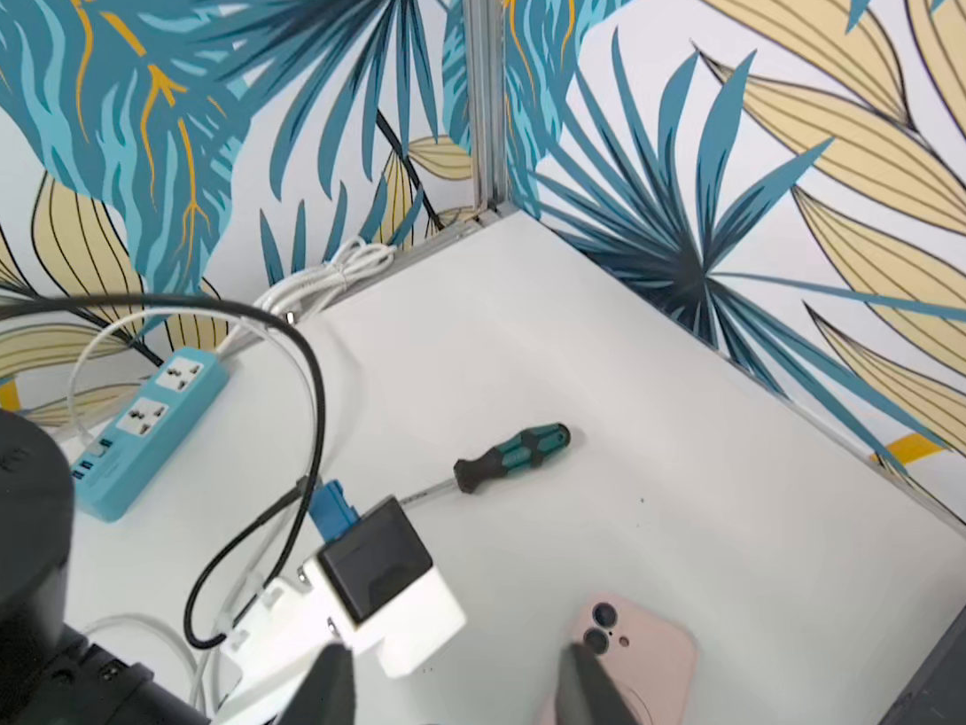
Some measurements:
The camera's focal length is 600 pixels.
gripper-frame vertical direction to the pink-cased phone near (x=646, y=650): Down.
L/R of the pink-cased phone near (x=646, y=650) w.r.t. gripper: Right.
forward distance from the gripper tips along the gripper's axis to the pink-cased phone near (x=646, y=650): 21cm.
